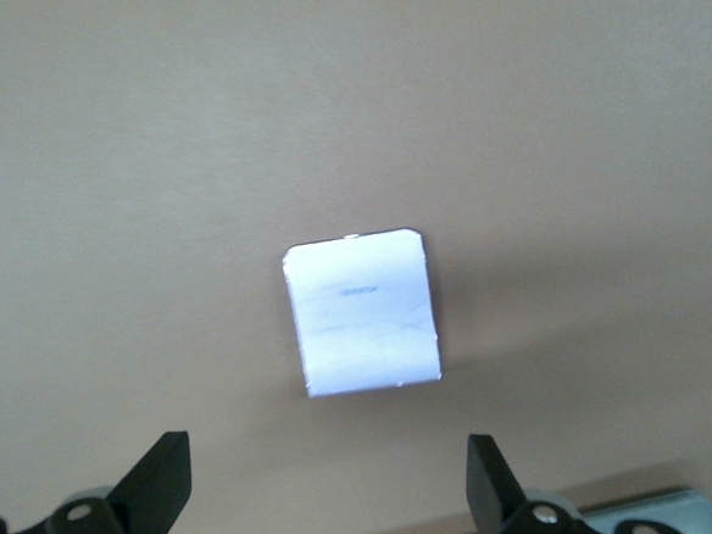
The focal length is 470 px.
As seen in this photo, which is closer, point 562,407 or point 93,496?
point 93,496

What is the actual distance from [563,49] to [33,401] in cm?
37.4

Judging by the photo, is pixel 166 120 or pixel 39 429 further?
pixel 39 429

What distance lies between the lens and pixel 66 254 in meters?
0.28

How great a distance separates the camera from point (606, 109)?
26.1 centimetres

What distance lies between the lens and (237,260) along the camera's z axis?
276 millimetres

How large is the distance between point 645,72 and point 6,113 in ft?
1.18

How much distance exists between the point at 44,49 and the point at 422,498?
0.34 metres

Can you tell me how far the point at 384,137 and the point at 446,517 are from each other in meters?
0.23

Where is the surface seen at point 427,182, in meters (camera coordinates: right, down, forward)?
(0.041, -0.048, 0.268)

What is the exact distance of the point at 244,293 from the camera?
0.28m

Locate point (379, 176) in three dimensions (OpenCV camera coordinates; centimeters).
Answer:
(1.4, -5.1, 26.8)

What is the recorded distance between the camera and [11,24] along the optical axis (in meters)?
0.27

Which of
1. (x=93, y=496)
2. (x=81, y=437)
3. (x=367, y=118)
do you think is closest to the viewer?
(x=93, y=496)

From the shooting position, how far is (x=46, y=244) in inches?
10.93

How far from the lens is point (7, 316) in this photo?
0.28m

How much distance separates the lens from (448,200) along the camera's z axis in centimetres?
26.9
